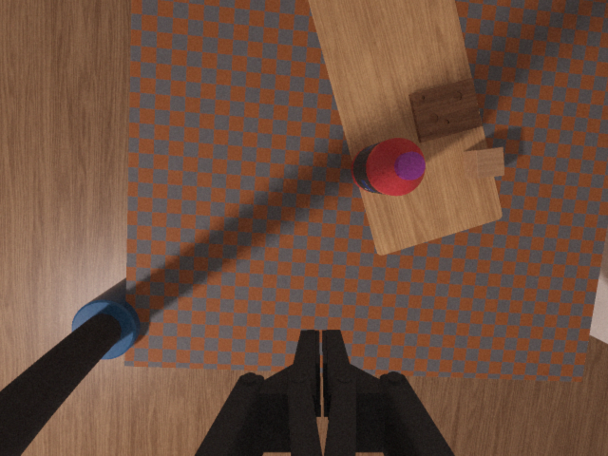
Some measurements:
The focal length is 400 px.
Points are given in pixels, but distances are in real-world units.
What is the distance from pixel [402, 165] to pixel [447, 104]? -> 8.4 inches
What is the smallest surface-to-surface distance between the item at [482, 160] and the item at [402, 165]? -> 4.0 inches
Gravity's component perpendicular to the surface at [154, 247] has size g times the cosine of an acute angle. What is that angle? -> 0°
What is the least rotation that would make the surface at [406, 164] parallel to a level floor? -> 0°
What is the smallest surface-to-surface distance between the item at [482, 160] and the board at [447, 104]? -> 1.2 inches
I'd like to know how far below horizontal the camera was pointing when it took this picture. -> 82°
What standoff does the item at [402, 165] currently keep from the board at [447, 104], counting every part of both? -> 1.7 inches
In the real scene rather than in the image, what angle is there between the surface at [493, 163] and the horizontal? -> 0°
